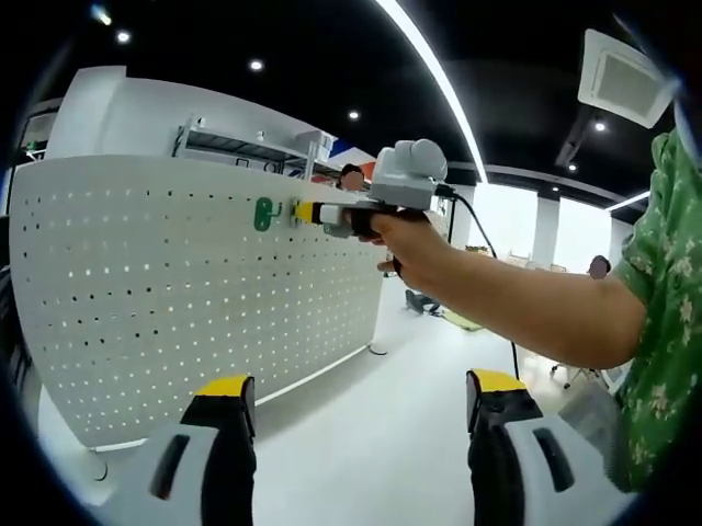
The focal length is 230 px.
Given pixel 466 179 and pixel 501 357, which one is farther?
pixel 466 179

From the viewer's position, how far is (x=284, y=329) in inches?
13.97

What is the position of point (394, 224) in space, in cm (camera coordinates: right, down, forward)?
(3.7, -4.3, 22.0)

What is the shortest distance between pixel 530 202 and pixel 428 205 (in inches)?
244.03

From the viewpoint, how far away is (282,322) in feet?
1.143

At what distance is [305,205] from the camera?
0.289 metres

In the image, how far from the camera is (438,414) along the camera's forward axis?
1.156ft

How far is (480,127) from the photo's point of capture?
2848 millimetres

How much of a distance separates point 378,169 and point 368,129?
419.5 centimetres

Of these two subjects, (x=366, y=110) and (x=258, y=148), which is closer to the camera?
(x=258, y=148)

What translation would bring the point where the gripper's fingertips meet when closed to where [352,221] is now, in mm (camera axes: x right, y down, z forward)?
(-2, -101, 125)

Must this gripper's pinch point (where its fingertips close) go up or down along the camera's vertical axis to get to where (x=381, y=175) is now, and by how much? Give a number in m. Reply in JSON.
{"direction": "up", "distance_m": 0.144}

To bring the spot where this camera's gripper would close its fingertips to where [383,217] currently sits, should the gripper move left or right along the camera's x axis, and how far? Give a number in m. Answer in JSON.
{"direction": "right", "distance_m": 0.029}

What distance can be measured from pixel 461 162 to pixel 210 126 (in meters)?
4.845

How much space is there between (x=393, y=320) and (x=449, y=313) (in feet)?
0.896

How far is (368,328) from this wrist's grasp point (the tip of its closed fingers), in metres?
0.469

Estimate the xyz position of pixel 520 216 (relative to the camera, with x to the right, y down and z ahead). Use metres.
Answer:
(4.074, -1.297, 4.620)

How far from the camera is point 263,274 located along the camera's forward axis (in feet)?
0.997

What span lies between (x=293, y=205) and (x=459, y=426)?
46.6 cm

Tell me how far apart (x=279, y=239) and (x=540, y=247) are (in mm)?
6172

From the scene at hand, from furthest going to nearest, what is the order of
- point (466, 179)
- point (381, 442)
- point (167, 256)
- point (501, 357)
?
1. point (466, 179)
2. point (501, 357)
3. point (381, 442)
4. point (167, 256)

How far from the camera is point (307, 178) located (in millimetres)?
2469

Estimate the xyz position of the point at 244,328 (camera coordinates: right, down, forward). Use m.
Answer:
(-0.158, 0.084, 0.292)

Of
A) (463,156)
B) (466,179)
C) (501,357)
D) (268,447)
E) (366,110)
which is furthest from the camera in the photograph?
(466,179)

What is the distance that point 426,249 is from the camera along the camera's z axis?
0.208 meters

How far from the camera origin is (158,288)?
7.29 inches
